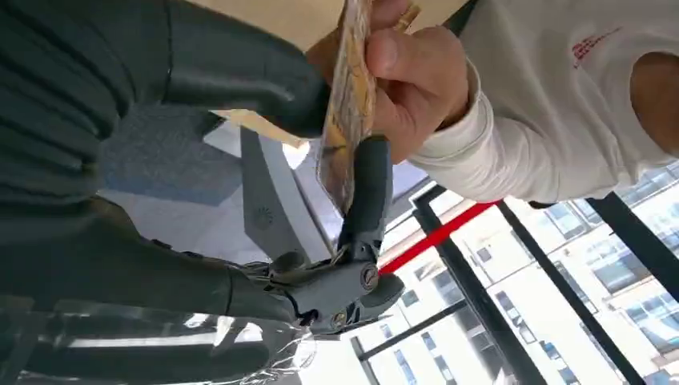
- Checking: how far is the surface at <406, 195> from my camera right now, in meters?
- 4.00 m
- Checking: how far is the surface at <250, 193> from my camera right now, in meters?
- 1.47 m
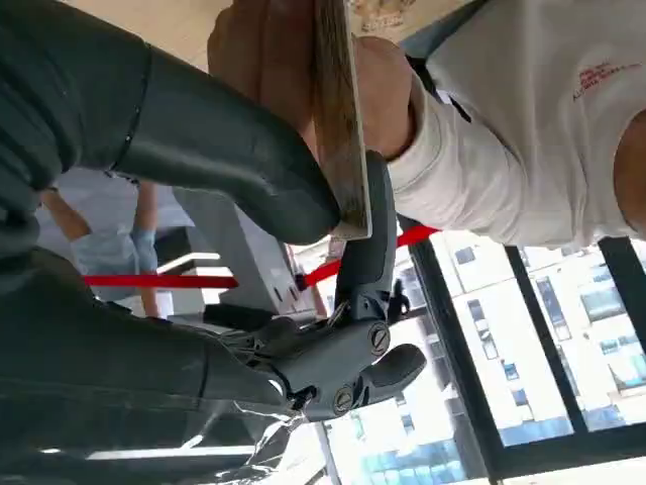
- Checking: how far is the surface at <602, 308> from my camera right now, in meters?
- 3.00 m
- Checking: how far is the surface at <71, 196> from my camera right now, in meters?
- 2.53 m
